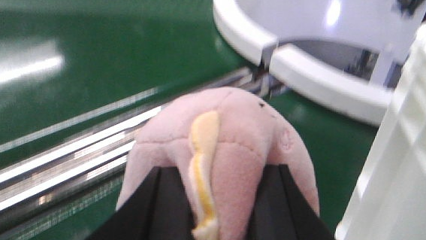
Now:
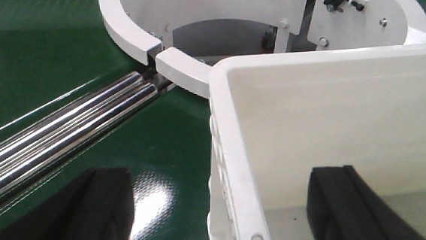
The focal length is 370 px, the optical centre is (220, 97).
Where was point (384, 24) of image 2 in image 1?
out of view
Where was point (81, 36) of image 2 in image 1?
[192, 30]
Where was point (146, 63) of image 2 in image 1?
[257, 62]
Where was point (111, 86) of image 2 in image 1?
[222, 79]
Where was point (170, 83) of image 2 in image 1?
[282, 85]
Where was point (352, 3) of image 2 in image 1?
out of view
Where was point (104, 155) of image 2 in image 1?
hidden
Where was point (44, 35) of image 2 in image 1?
[157, 25]
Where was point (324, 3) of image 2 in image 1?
out of view
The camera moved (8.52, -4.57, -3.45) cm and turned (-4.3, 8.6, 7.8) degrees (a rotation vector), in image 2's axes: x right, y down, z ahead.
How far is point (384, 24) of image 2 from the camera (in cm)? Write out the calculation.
In image 1: out of view, so can't triangulate
Depth ≈ 79.4 cm
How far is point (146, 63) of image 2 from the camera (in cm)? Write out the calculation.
In image 1: (257, 62)
Lens distortion: small
With the camera's turn undone = (257, 62) rotated by (4.3, -8.6, -7.8) degrees = (195, 33)
Shift in x = 195 − 146 = 49 px
Pixels from centre = 195 − 220 = -25 px
Depth = (focal length × move right − pixels from centre × move ahead) ÷ shift = (370 × 8.52 − (-25) × (-3.45)) ÷ 49 = (3152.4 − 86.25) ÷ 49 = 3066.15 ÷ 49 = 62.6 cm
